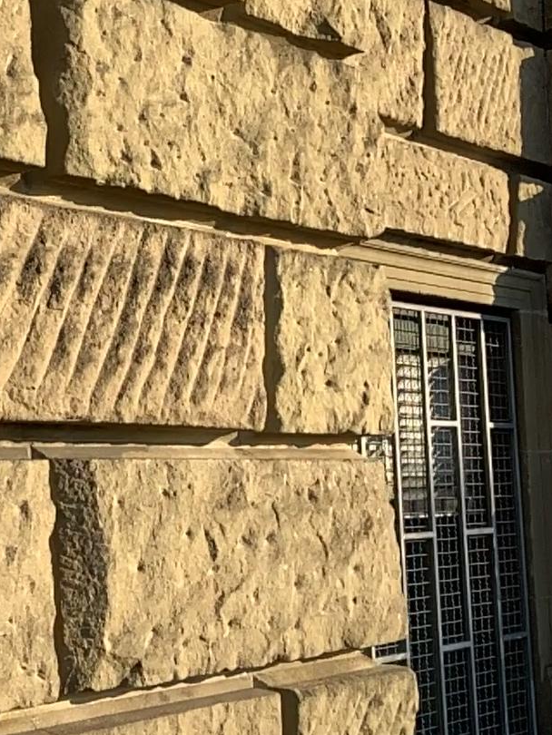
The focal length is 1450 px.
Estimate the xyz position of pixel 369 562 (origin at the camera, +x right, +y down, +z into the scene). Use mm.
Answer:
(222, 464, 3530)

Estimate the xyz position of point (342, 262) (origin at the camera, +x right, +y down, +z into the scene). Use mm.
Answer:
(165, -263, 3628)

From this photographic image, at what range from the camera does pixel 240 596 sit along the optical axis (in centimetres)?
315

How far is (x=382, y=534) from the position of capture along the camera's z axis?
11.8 feet

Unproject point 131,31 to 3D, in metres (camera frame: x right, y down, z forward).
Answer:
(-0.31, -0.72, 3.05)

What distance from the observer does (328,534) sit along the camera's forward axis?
3.39m

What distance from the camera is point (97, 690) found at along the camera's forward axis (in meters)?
2.84

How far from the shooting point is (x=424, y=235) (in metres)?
4.65

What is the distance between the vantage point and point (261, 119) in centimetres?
342

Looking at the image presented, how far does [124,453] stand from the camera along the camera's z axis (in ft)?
9.60

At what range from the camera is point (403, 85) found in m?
4.54

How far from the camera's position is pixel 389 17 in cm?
446
